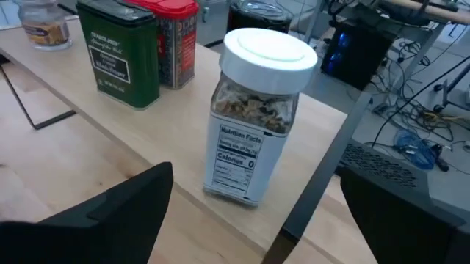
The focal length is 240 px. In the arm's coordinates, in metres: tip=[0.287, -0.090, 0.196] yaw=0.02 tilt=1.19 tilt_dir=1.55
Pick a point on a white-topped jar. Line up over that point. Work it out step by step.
White-topped jar: at (268, 61)
Spot straight below the gripper: (241, 237)
Offset right in the image ~ -0.001 m
Offset up in the image ~ 0.027 m
Image right, in the arm's axes = (cos(yaw), sin(yaw)) = (cos(0.02), sin(0.02)) = (1.000, 0.020)
Image up, in the arm's axes = (-sin(yaw), cos(yaw)) = (-0.020, 1.000)
Move = offset right * image right + offset up * image up = -0.001 * (1.000, 0.020) + 0.027 * (-0.020, 1.000) = (-0.002, 0.027) m
Target = tip + move = (0.287, -0.090) + (-0.002, 0.027) = (0.285, -0.063) m
Distance to move = sqrt((-0.002)**2 + 0.027**2) = 0.027 m
Lined up before moving (within 0.02 m)? 0.027 >= 0.02, so no
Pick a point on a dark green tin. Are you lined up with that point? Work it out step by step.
Dark green tin: at (118, 23)
Spot straight below the gripper: (241, 237)
Offset right in the image ~ -0.102 m
Offset up in the image ~ 0.118 m
Image right, in the arm's axes = (cos(yaw), sin(yaw)) = (cos(0.02), sin(0.02)) = (1.000, 0.020)
Image up, in the arm's axes = (-sin(yaw), cos(yaw)) = (-0.020, 1.000)
Move = offset right * image right + offset up * image up = -0.102 * (1.000, 0.020) + 0.118 * (-0.020, 1.000) = (-0.104, 0.116) m
Target = tip + move = (0.287, -0.090) + (-0.104, 0.116) = (0.183, 0.026) m
Distance to move = sqrt((-0.104)**2 + 0.116**2) = 0.156 m
Lined up (within 0.02 m)? 0.156 >= 0.02, so no
